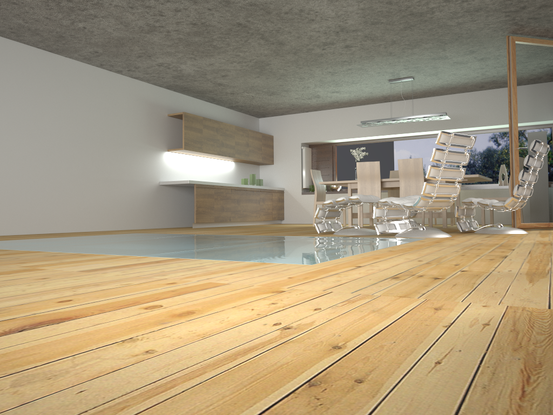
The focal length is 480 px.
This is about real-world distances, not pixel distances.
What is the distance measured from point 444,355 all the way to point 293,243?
116 inches

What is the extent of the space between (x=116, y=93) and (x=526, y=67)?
582 centimetres

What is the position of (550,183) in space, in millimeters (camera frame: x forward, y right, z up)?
(6026, 3443, 115)

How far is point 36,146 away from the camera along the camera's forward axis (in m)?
6.28

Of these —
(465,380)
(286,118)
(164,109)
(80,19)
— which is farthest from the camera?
(286,118)

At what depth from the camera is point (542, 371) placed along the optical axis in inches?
28.8

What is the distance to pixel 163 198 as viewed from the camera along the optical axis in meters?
8.31

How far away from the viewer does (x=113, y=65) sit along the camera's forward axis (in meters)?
7.07

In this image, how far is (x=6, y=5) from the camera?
5.02m

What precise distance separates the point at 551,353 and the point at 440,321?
266 mm

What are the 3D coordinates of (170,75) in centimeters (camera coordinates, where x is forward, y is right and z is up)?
(766, -170, 187)

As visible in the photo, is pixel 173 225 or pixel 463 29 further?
pixel 173 225

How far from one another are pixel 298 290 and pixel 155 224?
22.8 ft

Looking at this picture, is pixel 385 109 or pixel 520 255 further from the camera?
pixel 385 109

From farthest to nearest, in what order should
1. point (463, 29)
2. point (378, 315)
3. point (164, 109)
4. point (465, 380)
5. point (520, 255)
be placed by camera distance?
point (164, 109), point (463, 29), point (520, 255), point (378, 315), point (465, 380)

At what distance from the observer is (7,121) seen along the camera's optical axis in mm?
5948

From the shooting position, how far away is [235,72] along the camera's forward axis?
748 centimetres

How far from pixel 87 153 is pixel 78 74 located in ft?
3.69

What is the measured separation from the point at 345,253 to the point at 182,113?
19.9 feet

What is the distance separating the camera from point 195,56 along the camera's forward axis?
22.0ft

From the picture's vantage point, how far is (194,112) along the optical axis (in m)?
9.12

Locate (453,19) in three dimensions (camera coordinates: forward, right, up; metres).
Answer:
(5.50, 2.04, 2.00)

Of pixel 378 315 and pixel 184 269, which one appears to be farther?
pixel 184 269
